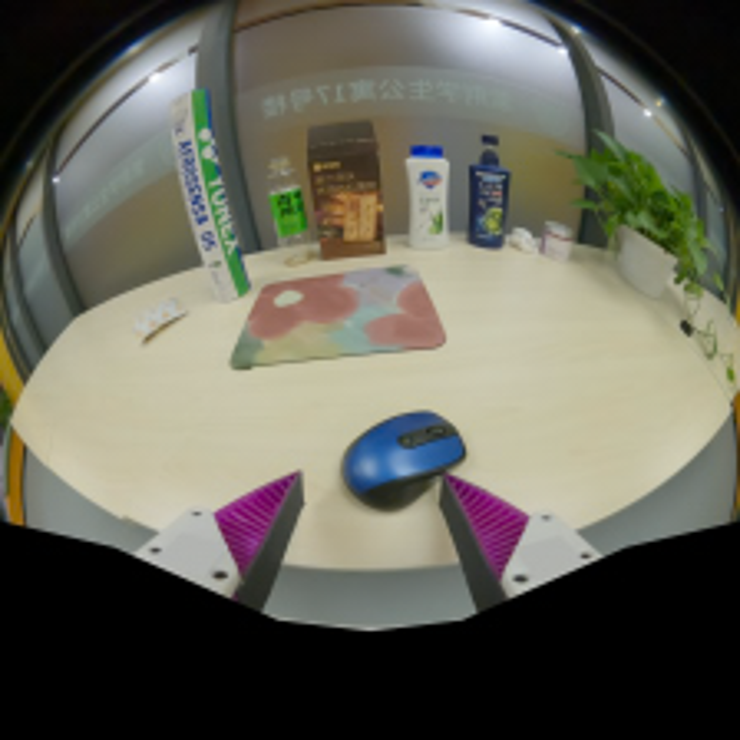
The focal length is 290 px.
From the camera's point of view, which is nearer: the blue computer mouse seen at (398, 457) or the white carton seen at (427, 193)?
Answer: the blue computer mouse
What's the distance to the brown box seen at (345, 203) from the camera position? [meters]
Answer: approx. 0.429 m
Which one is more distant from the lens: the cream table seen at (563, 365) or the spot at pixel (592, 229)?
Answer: the spot at pixel (592, 229)
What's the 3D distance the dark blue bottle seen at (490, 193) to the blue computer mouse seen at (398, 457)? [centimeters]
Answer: approx. 49.1 cm
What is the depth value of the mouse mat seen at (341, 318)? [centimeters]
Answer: approx. 35.8 cm
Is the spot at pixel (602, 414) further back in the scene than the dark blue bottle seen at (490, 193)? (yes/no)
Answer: no
